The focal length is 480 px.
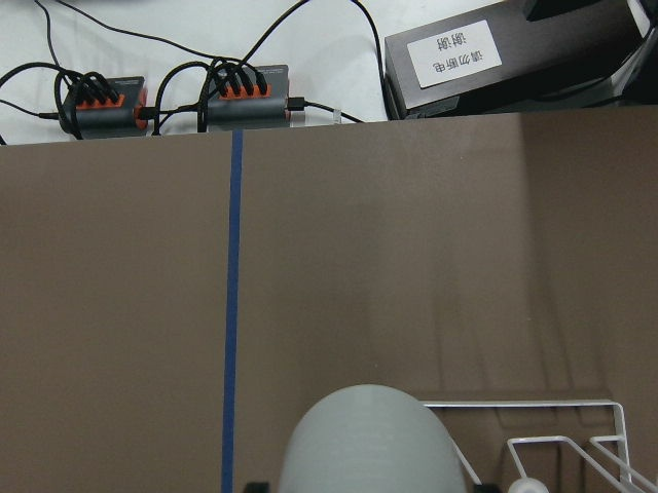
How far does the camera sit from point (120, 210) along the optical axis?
441 millimetres

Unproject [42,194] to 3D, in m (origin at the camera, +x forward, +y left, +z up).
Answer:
(0.454, 0.275, 0.048)

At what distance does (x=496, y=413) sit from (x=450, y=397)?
0.118 feet

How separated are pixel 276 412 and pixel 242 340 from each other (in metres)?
0.066

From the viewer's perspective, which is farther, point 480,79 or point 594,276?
point 480,79

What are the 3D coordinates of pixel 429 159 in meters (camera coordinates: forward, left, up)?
(0.410, -0.085, 0.074)

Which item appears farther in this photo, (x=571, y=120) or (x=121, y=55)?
(x=121, y=55)

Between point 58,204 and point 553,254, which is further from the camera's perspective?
point 58,204

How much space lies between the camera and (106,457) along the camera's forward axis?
410 mm

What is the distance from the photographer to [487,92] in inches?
18.25

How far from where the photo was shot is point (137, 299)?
427 mm

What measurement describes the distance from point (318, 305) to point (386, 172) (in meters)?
0.130

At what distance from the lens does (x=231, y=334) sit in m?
0.411

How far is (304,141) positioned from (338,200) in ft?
0.208

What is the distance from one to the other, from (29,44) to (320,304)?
20.59 inches

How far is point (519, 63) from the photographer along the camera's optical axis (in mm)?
449

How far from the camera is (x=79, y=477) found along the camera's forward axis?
41.0cm

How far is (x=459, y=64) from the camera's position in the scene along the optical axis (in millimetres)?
455

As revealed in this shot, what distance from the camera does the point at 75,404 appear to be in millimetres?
420

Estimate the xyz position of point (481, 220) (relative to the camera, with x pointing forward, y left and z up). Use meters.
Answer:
(0.398, -0.127, 0.021)

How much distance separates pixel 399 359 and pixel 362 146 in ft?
0.611

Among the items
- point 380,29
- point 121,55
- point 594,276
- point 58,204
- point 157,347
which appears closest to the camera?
point 594,276

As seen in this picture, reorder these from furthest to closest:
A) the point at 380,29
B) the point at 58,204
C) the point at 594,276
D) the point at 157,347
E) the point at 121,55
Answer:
the point at 121,55 → the point at 380,29 → the point at 58,204 → the point at 157,347 → the point at 594,276
